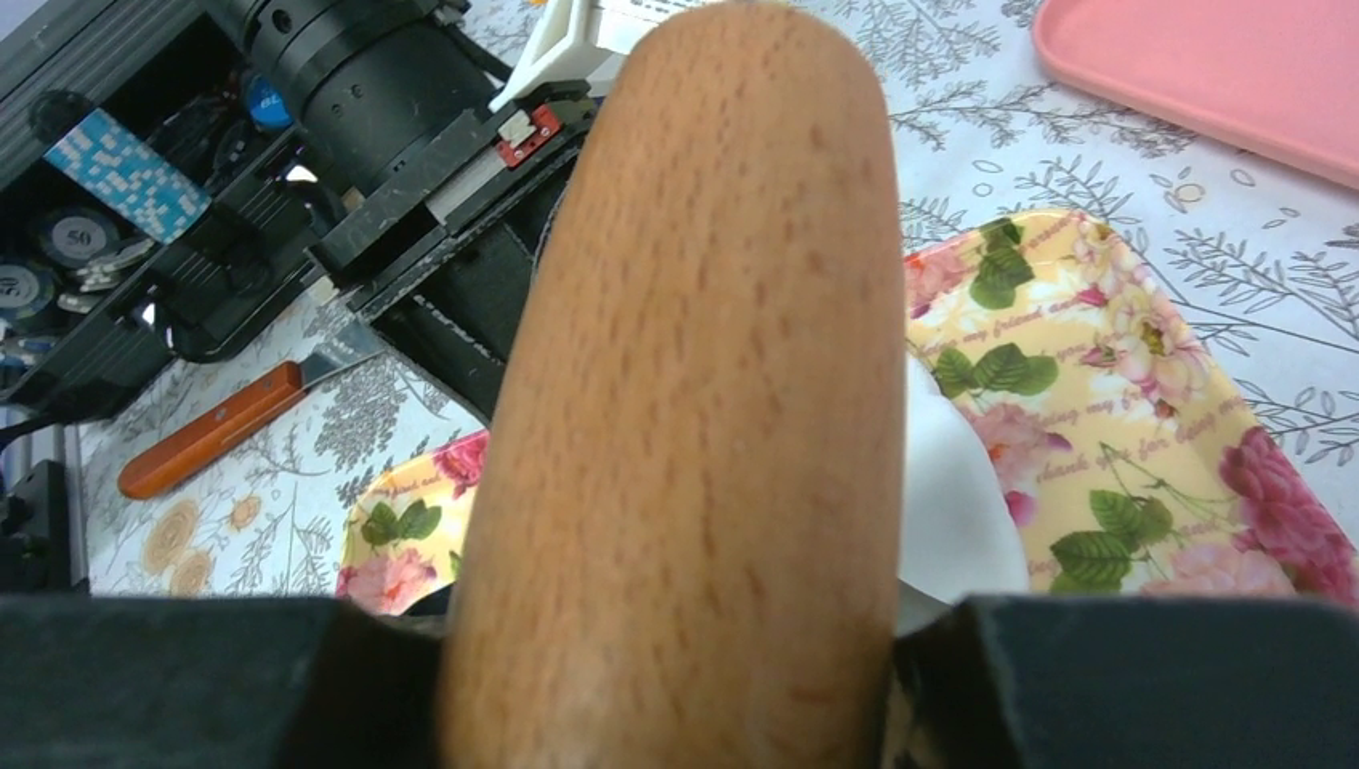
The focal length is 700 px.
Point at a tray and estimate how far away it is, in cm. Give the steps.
Location: (1157, 495)
Opposite edges: (1013, 517), (1217, 367)
Apparent size = sqrt((1217 - 1013)^2 + (517 - 367)^2) = 253 px
True size ≈ 6.2 cm
Depth = focal length * true size / apparent size = 700 * 6.2 / 253 = 17.2 cm
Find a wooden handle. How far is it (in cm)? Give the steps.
Location: (213, 433)
Opposite edges: (122, 493), (300, 378)
Apparent size = sqrt((300 - 122)^2 + (493 - 378)^2) = 212 px
True size ≈ 11.4 cm
Depth = focal length * true size / apparent size = 700 * 11.4 / 212 = 37.6 cm
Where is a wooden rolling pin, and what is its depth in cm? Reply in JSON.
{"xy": [672, 632], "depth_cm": 4.3}
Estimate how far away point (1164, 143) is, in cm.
22.8
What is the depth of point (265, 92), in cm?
43.6
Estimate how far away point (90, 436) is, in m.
0.457
